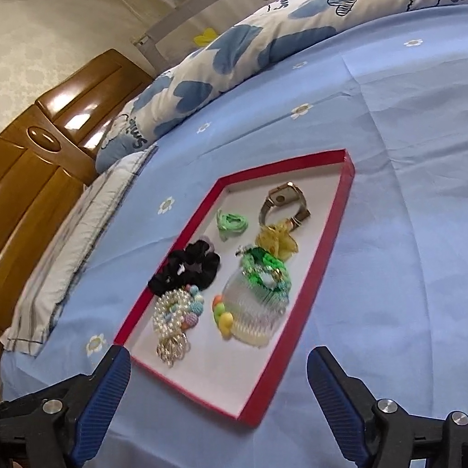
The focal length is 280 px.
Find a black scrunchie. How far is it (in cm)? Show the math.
Pixel: (198, 263)
Edges: (147, 286), (219, 257)
Apparent span = sqrt((219 - 147)**2 + (286 - 257)**2) = 78 px
Real span ~ 9.1 cm
Depth = focal length * real span / apparent span = 280 * 9.1 / 78 = 32.7 cm
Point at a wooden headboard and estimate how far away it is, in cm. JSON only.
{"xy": [42, 147], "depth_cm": 98.4}
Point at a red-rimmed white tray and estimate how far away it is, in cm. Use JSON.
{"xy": [234, 378], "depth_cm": 22.2}
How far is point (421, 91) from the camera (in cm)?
25.5
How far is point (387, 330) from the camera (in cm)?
16.4
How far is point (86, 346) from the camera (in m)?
0.404
